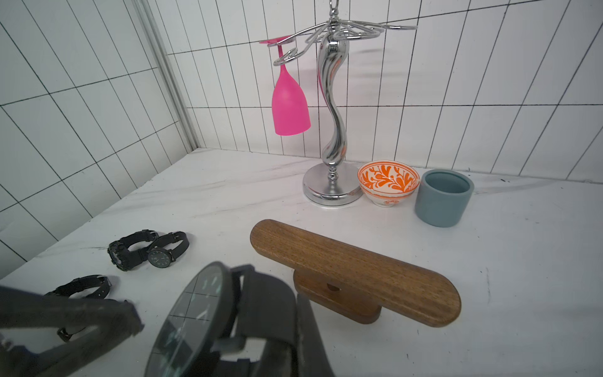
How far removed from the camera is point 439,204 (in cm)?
35.7

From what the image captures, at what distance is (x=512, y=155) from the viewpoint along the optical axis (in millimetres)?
471

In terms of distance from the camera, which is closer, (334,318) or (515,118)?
(334,318)

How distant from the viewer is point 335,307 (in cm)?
29.2

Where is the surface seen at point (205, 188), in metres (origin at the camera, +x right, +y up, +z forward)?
(-0.242, 0.000, 0.588)

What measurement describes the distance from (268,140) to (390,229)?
0.473 metres

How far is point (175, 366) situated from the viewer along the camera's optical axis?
7.6 centimetres

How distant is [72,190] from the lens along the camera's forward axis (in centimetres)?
54.3

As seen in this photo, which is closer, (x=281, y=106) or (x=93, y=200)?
(x=281, y=106)

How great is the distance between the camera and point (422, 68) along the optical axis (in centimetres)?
45.8

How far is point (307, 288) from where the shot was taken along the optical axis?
30.9 cm

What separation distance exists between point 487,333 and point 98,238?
708 mm

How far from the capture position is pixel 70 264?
16.72 inches

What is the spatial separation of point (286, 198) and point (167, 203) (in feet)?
1.035

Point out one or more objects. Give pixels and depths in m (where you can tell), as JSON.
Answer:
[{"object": "stand", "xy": [352, 264], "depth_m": 0.256}, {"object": "watch", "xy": [195, 316]}]

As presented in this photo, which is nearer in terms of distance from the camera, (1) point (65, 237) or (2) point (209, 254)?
(2) point (209, 254)

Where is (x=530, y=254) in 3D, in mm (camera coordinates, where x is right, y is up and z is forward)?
(367, -94, 325)

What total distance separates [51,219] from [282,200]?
0.566 m
